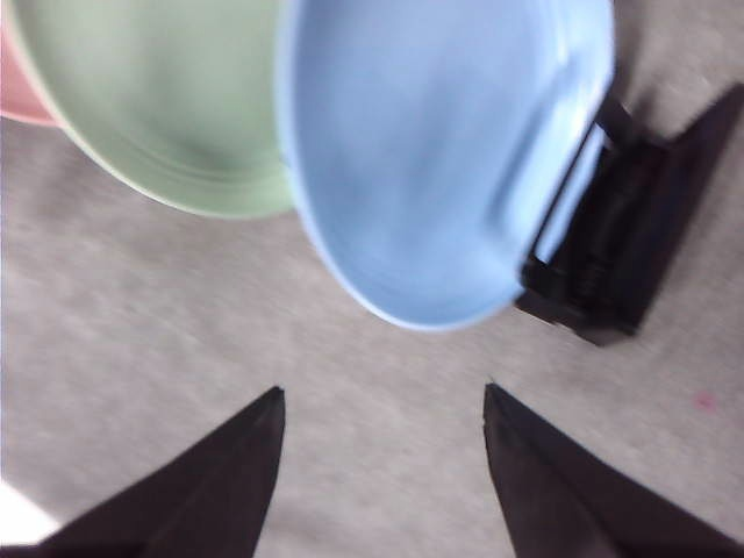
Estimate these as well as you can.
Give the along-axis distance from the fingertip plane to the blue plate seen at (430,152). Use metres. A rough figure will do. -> Estimated 0.15 m.
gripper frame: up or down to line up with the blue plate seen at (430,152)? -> It's up in the gripper's frame.
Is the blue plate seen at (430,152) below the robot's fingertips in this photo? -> No.
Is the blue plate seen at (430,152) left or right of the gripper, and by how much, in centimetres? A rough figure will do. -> Approximately 2 cm to the right.
